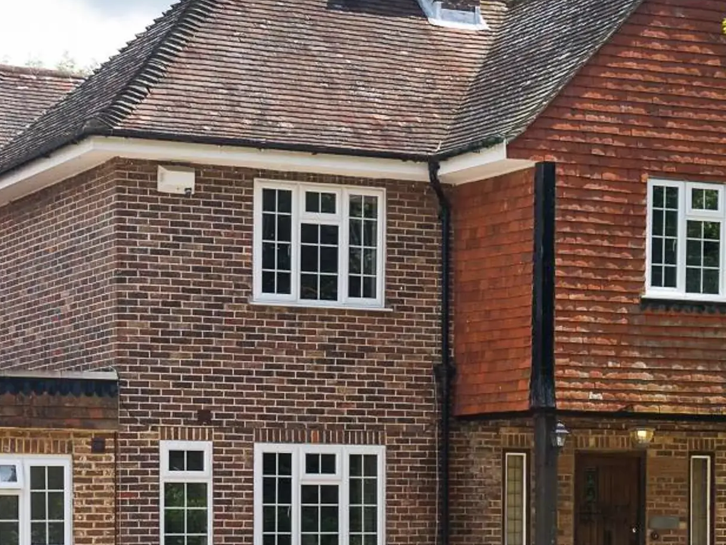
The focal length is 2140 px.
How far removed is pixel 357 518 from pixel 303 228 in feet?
11.1

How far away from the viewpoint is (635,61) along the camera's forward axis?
2431cm

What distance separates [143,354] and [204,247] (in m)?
1.38

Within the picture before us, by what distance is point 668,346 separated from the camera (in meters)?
24.1

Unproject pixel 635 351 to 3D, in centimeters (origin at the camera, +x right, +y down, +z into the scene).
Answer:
(301, 87, 2392)

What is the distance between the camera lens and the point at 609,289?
2377 centimetres

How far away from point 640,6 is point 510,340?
4.07m

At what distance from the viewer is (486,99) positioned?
2545 centimetres

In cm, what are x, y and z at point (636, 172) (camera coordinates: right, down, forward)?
(306, -112, 2418)

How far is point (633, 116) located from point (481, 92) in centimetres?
237

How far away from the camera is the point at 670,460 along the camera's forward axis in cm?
2600

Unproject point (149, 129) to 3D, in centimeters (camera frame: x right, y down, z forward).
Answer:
(-231, -154, 2308)

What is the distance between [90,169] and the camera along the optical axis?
24.1 meters

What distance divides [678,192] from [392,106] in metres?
3.49

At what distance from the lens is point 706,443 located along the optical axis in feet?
85.8

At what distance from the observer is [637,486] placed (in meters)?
26.0

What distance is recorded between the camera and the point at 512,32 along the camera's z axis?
27.5 metres

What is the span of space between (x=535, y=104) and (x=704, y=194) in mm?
2356
